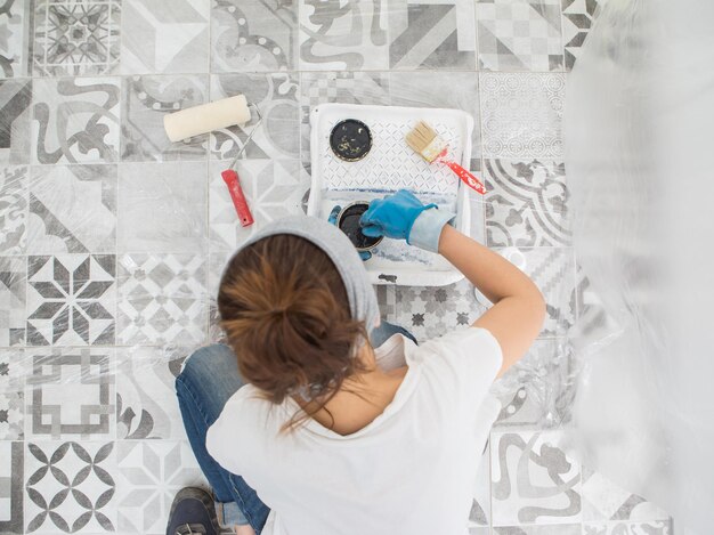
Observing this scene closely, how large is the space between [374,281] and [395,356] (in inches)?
11.7

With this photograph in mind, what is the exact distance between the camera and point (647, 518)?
40.4 inches

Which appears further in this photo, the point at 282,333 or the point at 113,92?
the point at 113,92

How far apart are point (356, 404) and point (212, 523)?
0.64 meters

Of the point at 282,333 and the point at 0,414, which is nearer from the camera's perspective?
the point at 282,333

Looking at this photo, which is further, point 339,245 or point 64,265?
point 64,265

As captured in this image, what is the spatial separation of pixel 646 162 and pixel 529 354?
420 mm

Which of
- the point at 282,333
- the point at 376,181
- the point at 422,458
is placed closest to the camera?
the point at 282,333

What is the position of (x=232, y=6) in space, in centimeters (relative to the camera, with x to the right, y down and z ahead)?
(-26, -53, 103)

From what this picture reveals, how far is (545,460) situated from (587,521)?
156 mm

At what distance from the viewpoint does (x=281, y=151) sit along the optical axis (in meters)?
1.02

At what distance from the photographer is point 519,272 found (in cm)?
68

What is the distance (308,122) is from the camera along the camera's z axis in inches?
40.3

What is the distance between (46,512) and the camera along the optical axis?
99cm

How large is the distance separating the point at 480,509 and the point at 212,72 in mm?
1034

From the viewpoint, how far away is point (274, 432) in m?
0.55

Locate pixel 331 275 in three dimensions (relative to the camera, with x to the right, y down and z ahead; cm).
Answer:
(-2, 1, 48)

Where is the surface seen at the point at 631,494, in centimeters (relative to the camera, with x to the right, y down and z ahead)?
(55, 46, 102)

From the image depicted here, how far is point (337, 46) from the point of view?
3.39ft

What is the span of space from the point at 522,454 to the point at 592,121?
0.68 m

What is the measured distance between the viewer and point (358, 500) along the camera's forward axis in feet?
1.75

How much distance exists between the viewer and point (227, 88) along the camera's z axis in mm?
1024

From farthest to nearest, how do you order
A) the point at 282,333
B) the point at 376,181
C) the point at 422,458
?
the point at 376,181, the point at 422,458, the point at 282,333
